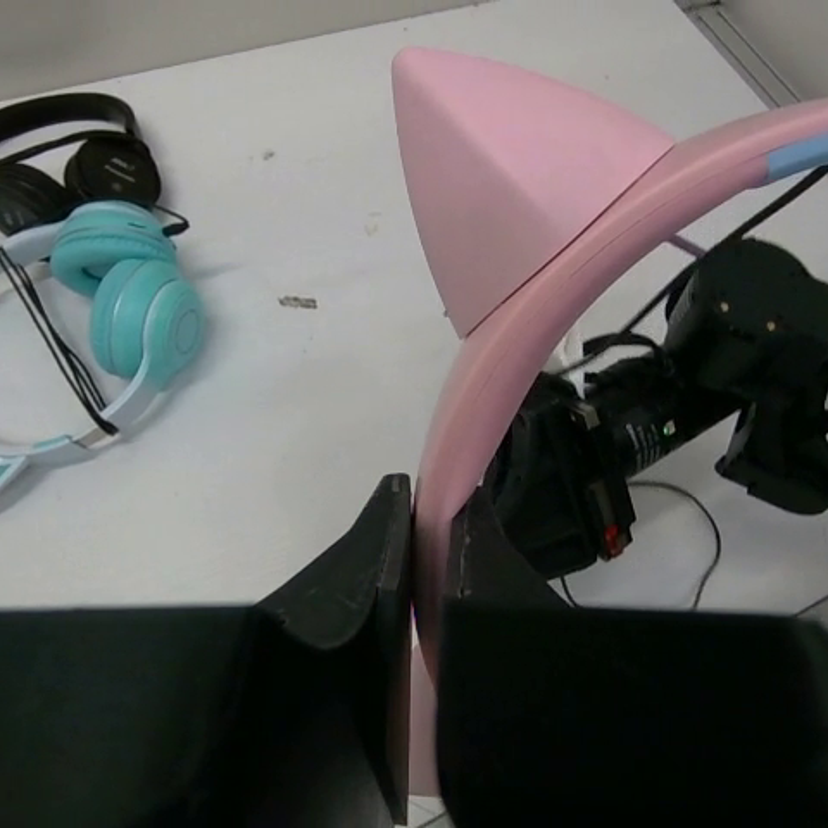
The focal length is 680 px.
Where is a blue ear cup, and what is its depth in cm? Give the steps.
Location: (104, 233)
Edges: (51, 266), (158, 222)
Size in pixels = √((158 - 51)² + (266 - 222)²) = 116 px
True size ≈ 8.1 cm
Distance from the camera = focal length · true size / size in pixels = 680 · 8.1 / 116 = 47.5 cm
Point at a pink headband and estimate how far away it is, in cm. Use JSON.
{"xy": [544, 188], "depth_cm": 10.6}
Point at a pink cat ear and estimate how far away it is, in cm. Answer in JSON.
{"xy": [513, 156], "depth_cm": 10.7}
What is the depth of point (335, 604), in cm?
8.0
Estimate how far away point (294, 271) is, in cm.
56.8
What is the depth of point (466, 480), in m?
0.12
